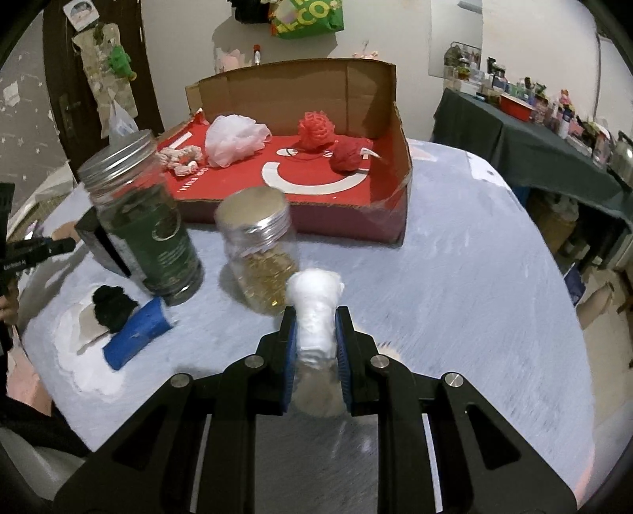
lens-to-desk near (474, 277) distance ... 174 mm
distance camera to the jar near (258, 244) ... 124 mm
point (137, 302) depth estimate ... 165 mm
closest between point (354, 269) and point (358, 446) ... point (358, 446)
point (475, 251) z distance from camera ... 194 mm
